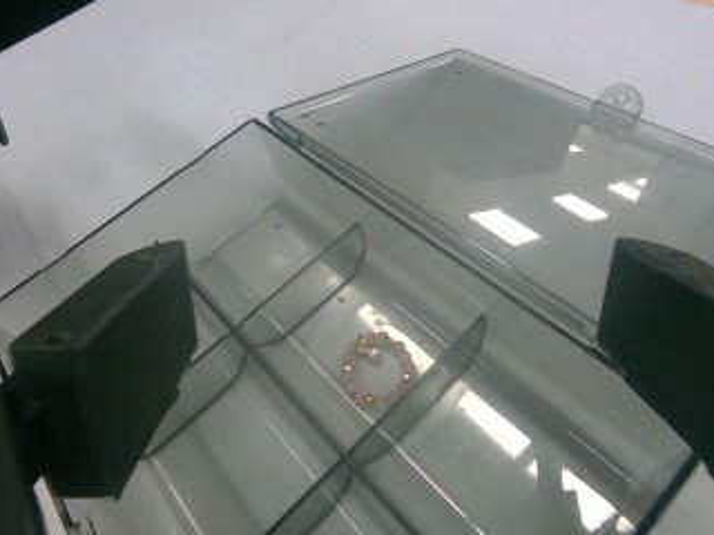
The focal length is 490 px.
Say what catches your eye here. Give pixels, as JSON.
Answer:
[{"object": "pink bead ring", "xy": [378, 368]}]

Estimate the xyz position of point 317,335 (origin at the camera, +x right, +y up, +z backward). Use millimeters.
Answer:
(-15, -26, -185)

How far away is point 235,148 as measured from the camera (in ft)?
0.643

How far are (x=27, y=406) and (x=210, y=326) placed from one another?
13.6cm

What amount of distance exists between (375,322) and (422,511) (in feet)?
0.218

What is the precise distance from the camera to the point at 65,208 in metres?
0.258

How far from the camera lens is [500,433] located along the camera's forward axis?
15.2 cm

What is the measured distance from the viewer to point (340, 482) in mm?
150

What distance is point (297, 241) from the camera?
0.700ft

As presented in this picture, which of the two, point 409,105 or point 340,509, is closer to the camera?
point 340,509

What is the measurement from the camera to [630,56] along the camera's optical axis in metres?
0.240

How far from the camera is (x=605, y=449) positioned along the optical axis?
14.3 centimetres

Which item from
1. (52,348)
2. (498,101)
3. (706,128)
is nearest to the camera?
(52,348)

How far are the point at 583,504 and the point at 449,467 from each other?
39 mm

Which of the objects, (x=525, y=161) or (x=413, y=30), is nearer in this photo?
(x=525, y=161)

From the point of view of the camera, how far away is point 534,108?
0.763 feet

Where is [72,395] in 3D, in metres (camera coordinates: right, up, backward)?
(-0.037, -0.017, -0.063)

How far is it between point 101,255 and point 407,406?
0.123m
